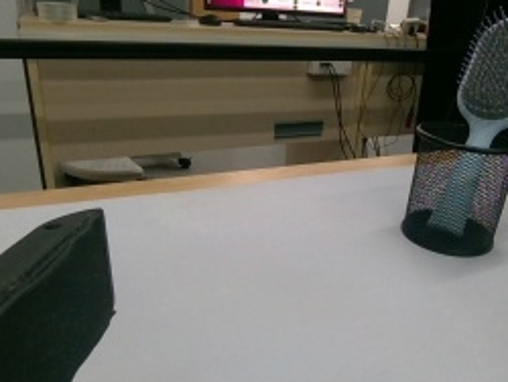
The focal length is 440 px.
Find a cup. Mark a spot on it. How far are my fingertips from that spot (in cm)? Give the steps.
Where the fingertips would meet: pixel (312, 226), depth ~ 11.4 cm
Cup: pixel (462, 177), depth ~ 35.8 cm
Forward = object depth - fingertip depth = 35.8 - 11.4 = 24.4 cm
Right of the fingertips ~ 14.2 cm
Down from the fingertips ~ -2.3 cm
Distance = sqrt(forward**2 + right**2 + down**2) = sqrt(24.4**2 + 14.2**2 + (-2.3)**2) = 28.3 cm
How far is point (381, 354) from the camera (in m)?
0.262
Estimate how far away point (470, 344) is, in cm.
27.5
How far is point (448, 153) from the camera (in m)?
0.357
